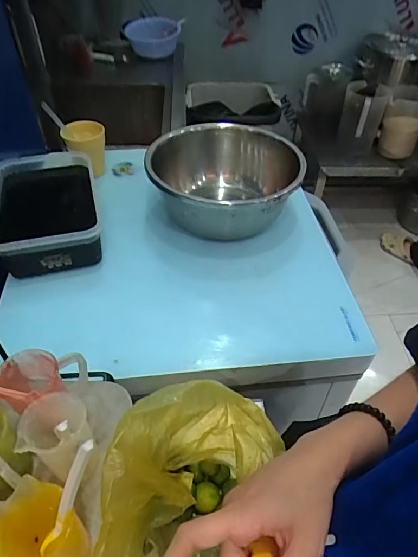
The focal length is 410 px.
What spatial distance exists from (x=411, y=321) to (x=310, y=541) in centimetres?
146.1

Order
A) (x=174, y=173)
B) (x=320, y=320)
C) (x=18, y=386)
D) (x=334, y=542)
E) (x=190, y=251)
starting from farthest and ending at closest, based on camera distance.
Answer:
(x=174, y=173), (x=190, y=251), (x=320, y=320), (x=18, y=386), (x=334, y=542)

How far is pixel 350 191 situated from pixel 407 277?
1.761 ft

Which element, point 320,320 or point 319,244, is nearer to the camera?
point 320,320

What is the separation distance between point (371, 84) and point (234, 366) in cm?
145.5

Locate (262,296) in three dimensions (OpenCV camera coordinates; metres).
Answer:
(0.082, 0.028, 0.625)

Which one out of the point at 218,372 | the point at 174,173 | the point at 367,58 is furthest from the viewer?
the point at 367,58

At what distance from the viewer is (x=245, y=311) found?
0.604 metres

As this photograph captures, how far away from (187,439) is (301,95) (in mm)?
1851

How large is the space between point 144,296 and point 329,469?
406mm

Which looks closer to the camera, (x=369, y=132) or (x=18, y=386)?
(x=18, y=386)

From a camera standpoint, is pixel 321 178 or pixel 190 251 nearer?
pixel 190 251

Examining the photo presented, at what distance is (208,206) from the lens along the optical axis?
0.618 m

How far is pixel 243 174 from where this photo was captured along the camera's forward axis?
77.2 centimetres

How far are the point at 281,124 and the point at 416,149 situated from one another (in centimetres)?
65.2

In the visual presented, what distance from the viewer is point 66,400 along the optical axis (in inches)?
13.95

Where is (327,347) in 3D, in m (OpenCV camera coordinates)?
(0.166, 0.097, 0.558)

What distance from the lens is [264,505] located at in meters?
0.252

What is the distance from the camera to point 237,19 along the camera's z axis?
5.956ft

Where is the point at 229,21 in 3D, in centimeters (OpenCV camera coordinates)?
(8.9, -111.3, 182.6)

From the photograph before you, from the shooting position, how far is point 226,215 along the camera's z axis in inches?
24.99

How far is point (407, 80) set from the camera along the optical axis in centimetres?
157.1

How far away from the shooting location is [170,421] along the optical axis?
38.1 centimetres
